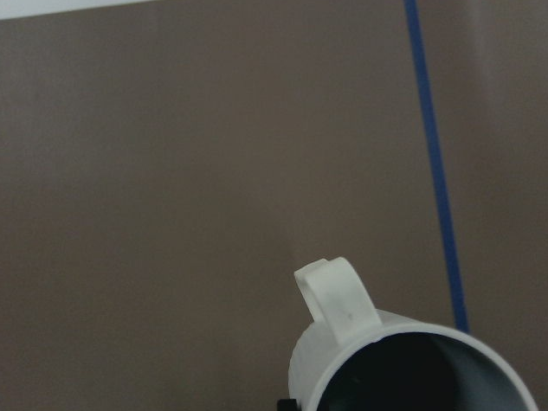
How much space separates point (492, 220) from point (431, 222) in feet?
0.16

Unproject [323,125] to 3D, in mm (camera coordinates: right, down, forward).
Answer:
(42, -68, 340)

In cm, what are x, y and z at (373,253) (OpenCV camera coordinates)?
(8.1, 3.9, 32.7)

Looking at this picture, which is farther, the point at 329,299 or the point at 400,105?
the point at 400,105

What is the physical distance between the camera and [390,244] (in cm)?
32.7

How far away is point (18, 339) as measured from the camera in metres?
0.34

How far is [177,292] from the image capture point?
0.34 metres

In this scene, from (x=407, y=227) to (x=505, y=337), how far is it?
0.11 meters

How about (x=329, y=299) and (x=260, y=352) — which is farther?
(x=260, y=352)

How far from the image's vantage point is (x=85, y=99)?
354 millimetres

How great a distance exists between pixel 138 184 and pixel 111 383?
167 millimetres

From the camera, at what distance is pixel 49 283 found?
1.128 ft

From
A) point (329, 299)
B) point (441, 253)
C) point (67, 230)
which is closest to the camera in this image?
point (329, 299)

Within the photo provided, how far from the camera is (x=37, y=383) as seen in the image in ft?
1.11

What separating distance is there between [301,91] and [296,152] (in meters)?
0.05

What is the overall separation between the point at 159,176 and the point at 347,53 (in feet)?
0.63

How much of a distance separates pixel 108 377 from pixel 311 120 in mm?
273

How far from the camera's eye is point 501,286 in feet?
1.04

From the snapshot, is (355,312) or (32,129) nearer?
(355,312)

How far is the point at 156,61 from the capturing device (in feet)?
1.16

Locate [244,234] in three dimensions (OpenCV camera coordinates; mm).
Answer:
(-25, 24, 336)

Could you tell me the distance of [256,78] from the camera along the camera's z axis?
348 mm

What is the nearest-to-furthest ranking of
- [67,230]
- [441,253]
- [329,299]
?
[329,299] → [441,253] → [67,230]
